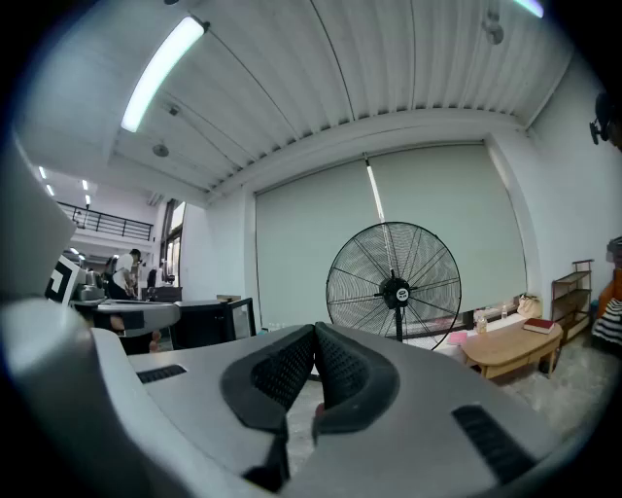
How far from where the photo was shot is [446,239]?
132.5 cm

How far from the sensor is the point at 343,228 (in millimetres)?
1830

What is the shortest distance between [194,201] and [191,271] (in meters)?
1.57

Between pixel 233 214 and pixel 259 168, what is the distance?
902 millimetres

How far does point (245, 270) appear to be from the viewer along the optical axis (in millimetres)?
2100

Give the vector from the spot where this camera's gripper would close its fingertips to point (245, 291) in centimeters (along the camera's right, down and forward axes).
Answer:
(-98.0, 55.9, 192.9)

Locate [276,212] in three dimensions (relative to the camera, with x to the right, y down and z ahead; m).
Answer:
(-0.572, -0.600, 2.294)

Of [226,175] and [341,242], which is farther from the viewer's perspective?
[226,175]

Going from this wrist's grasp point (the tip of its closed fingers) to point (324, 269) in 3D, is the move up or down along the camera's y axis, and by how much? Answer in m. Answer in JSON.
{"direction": "down", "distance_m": 0.202}

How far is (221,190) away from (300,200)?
1738 mm

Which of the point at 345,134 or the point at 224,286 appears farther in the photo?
the point at 224,286

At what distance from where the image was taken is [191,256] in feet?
9.48

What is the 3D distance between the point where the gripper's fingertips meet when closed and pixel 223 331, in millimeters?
1136

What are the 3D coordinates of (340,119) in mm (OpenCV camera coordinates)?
(387, -1782, 1607)

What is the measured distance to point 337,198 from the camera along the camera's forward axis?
1908mm

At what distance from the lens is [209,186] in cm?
259.4

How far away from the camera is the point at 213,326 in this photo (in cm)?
86.9

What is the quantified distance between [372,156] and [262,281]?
97.11 inches

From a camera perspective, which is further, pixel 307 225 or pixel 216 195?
pixel 216 195

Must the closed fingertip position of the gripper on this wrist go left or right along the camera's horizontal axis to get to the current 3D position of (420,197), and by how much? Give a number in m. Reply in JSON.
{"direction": "right", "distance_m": 1.299}

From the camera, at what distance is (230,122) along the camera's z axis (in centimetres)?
140.3

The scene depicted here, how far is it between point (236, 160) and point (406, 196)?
8.633 ft

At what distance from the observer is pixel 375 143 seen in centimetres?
167.4

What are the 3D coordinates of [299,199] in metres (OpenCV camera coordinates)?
(-0.186, -0.752, 2.149)

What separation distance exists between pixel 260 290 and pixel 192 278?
1.96 metres
